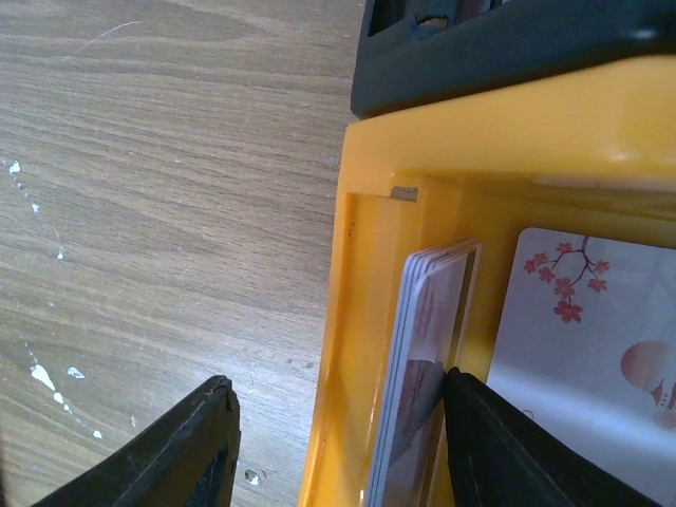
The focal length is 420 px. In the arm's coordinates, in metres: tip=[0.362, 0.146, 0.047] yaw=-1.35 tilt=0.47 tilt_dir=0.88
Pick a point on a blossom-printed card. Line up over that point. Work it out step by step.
Blossom-printed card: pixel (585, 353)
Spot straight below the gripper: (374, 350)
Gap right in the picture ≈ 0.056 m
Gap up in the picture ≈ 0.007 m
Picture right, in the arm's axes = (cos(yaw), sin(yaw)) = (cos(-1.35), sin(-1.35)) = (0.219, -0.976)
Picture up, in the arm's axes = (-sin(yaw), cos(yaw)) = (0.976, 0.219)
Move = gap right × picture right + gap up × picture up = 0.056 × (0.219, -0.976) + 0.007 × (0.976, 0.219) = (0.019, -0.053) m
New position = tip + move = (0.362, 0.146) + (0.019, -0.053) = (0.381, 0.093) m
Distance to move = √(0.019² + (-0.053)²) = 0.056 m
Lined up before moving (within 0.02 m)? 0.056 ≥ 0.02, so no
